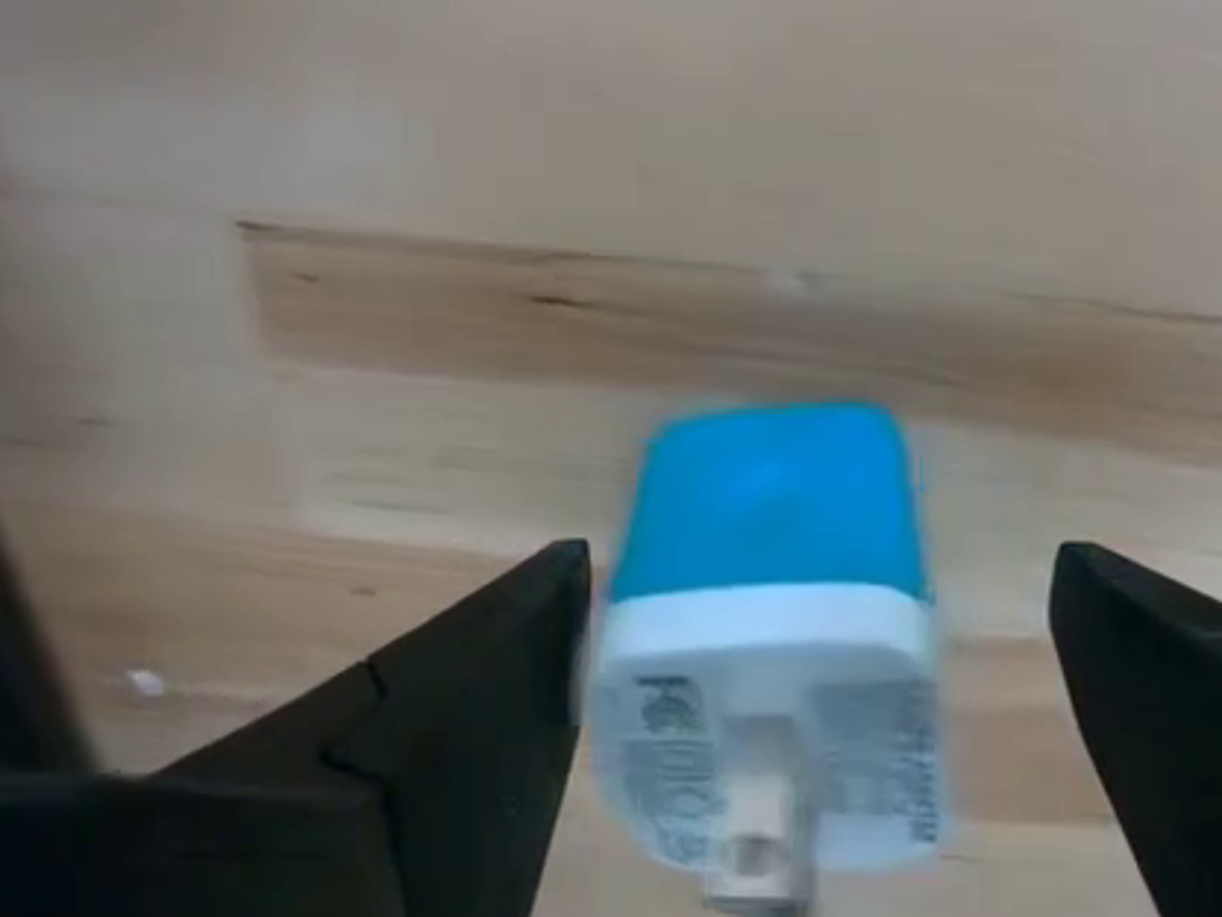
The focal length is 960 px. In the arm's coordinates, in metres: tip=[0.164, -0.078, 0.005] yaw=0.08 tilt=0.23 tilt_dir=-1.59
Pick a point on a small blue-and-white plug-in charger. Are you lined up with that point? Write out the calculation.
Small blue-and-white plug-in charger: at (765, 645)
Where the gripper would land: (828, 584)
Error right in the picture ≈ -0.007 m
Error up in the picture ≈ 0.017 m, ignoring height (the point only appears below the landing spot because of the viewpoint)
Picture right, in the arm's axes = (cos(yaw), sin(yaw)) = (cos(0.08), sin(0.08)) = (0.997, 0.080)
Picture up, in the arm's axes = (-sin(yaw), cos(yaw)) = (-0.080, 0.997)
Move = error right × picture right + error up × picture up = -0.007 × (0.997, 0.080) + 0.017 × (-0.080, 0.997) = (-0.008, 0.016) m
Goal = tip + move = (0.164, -0.078) + (-0.008, 0.016) = (0.156, -0.062) m
Distance to move = √((-0.008)² + 0.016²) = 0.018 m
Lined up (within 0.02 m)? 0.018 < 0.02, so yes
